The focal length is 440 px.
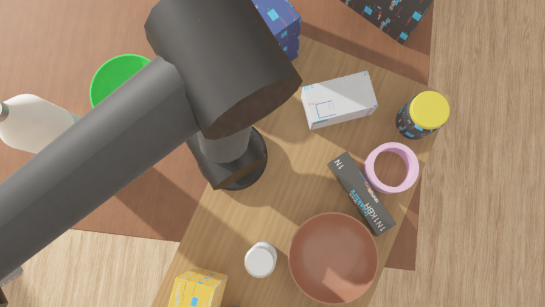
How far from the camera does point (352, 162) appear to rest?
86.2 centimetres

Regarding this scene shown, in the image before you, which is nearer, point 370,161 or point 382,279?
point 370,161

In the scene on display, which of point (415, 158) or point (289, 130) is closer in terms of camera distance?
point (415, 158)

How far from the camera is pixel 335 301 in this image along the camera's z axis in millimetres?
824

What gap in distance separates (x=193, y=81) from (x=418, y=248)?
1.439 meters

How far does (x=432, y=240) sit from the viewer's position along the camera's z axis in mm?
1626

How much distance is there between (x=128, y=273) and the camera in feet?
5.389

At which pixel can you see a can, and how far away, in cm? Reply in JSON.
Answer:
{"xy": [261, 259], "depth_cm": 74.8}

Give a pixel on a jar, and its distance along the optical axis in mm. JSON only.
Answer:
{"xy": [423, 115], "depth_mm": 796}

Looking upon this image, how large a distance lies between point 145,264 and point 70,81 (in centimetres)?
90.3

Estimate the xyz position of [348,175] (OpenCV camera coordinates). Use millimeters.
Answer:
(148, 42, 859)

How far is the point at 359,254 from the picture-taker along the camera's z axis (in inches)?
34.04

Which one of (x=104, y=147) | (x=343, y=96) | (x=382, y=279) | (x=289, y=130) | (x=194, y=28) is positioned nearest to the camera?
(x=194, y=28)

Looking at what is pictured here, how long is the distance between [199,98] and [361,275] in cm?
59.2

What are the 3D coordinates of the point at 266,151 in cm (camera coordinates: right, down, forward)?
(-1.3, -0.3, 87.5)

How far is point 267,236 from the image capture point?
885 millimetres

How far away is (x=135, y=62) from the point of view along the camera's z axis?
0.918 metres

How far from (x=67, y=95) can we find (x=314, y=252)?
24.03 inches

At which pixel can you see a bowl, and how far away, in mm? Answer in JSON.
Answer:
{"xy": [333, 258], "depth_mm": 871}

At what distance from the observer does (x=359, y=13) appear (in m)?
0.938
